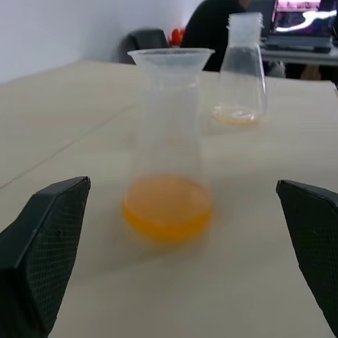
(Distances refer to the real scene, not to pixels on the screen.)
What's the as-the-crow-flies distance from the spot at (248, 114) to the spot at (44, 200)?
416 mm
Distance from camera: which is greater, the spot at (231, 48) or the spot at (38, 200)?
the spot at (231, 48)
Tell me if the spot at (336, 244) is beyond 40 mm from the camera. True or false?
true
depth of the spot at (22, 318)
60 mm
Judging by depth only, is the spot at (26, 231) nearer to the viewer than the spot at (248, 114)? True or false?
true
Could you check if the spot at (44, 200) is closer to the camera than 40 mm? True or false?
false
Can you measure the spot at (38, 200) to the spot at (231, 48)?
402 mm
